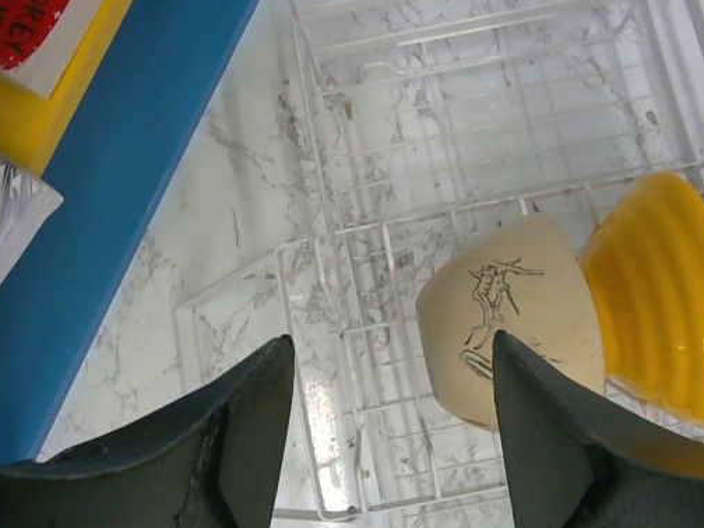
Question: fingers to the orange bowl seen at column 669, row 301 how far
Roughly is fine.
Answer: approximately 13 cm

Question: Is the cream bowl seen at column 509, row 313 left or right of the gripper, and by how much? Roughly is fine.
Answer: 5 cm to the right

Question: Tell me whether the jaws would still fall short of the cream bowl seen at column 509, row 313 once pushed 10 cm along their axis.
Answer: no

